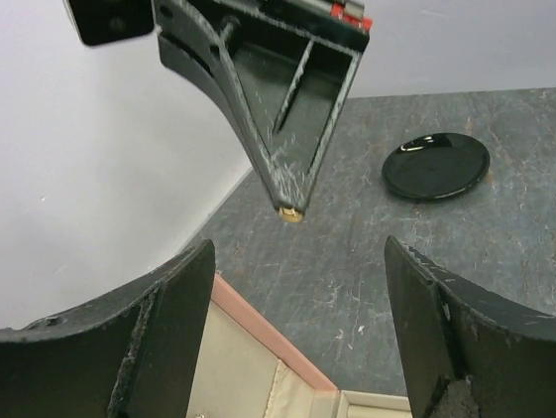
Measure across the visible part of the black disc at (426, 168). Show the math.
Actual span: about 14.8 cm
Edges: (382, 177), (488, 156)
Apparent span = sqrt((488 - 382)^2 + (177 - 156)^2) = 108 px
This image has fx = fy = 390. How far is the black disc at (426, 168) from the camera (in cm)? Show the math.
Distance from the camera = focal length * actual span / apparent span = 390 * 14.8 / 108 = 53.4 cm
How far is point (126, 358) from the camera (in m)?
0.076
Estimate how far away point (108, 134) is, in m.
0.569
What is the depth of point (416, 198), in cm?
53.5
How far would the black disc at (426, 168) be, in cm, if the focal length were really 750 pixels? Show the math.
Distance from the camera = focal length * actual span / apparent span = 750 * 14.8 / 108 = 102.8 cm
